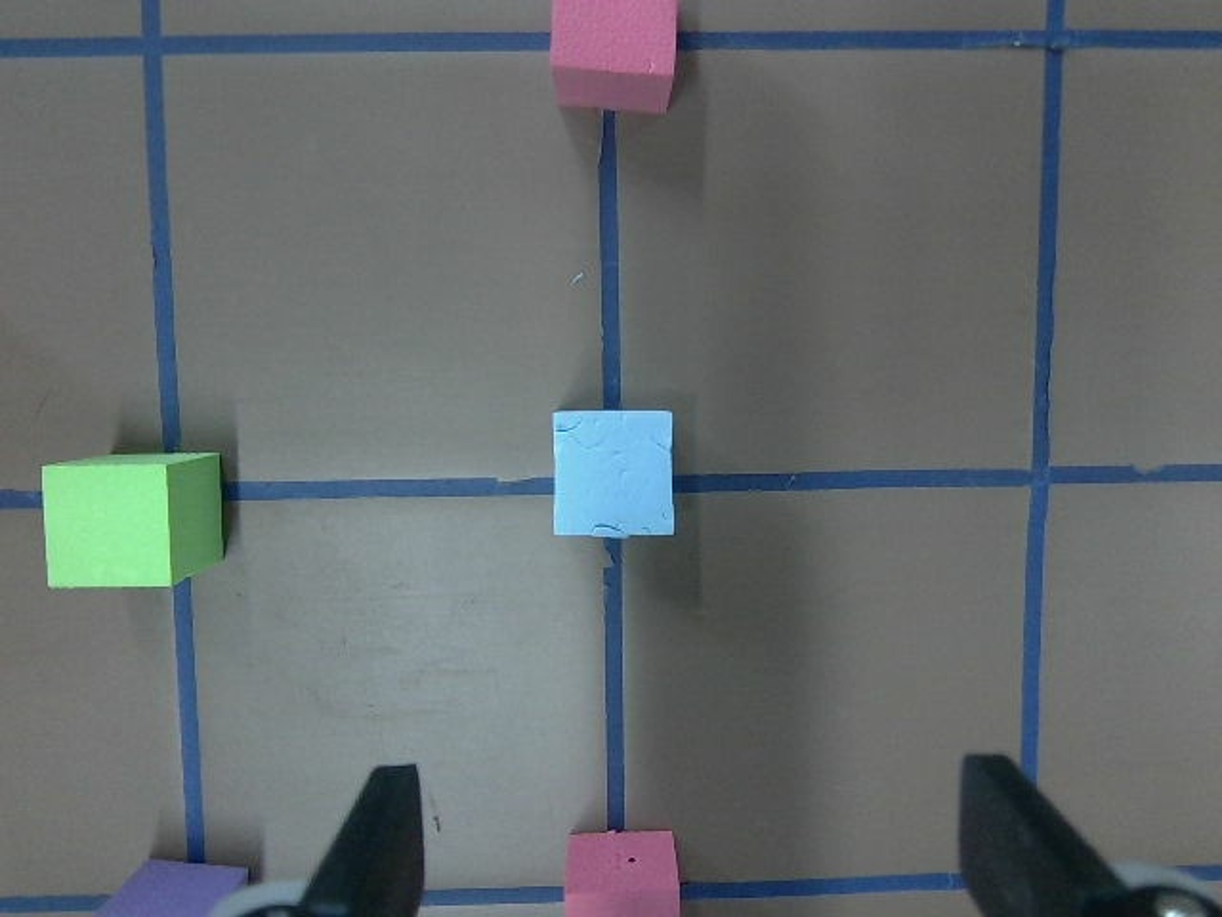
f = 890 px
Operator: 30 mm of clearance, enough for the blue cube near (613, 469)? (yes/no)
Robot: No
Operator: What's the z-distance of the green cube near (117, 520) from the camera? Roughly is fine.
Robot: 420 mm
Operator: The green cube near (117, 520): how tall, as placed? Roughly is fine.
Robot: 63 mm
